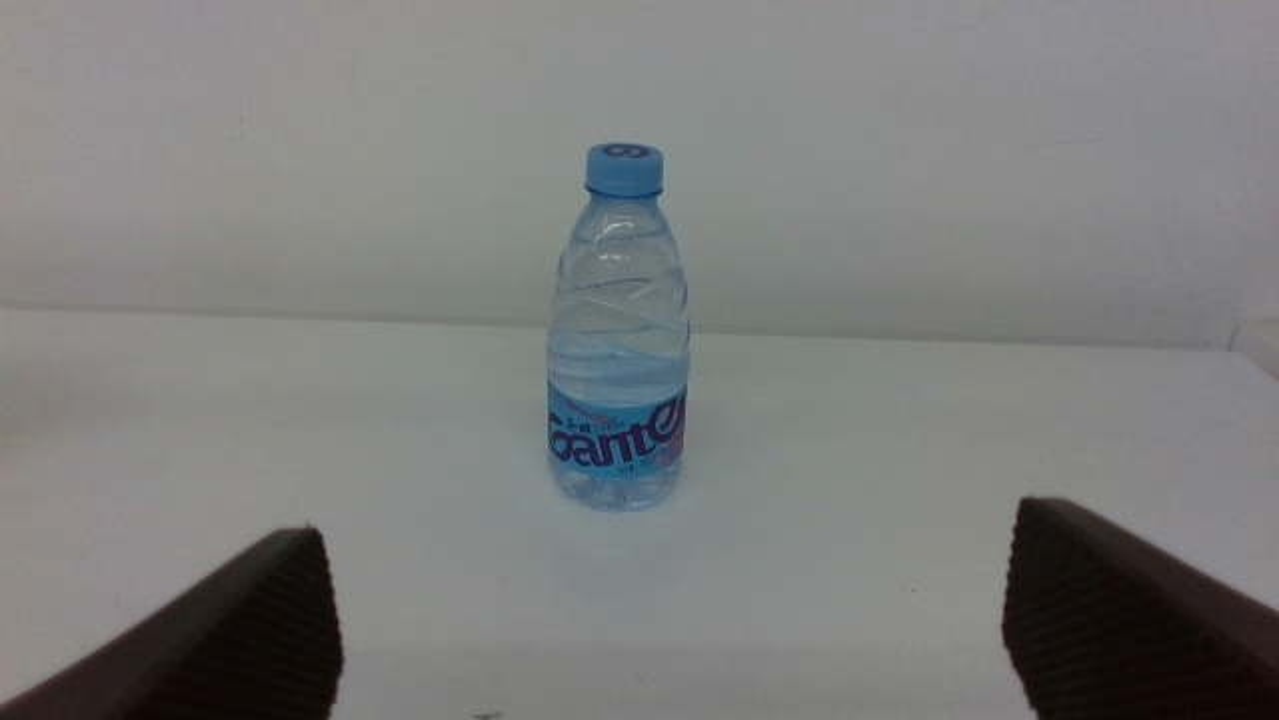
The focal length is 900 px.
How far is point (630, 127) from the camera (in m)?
0.602
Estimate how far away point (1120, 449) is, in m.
0.528
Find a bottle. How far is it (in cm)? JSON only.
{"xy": [620, 307], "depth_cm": 38.7}
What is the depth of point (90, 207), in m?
0.620
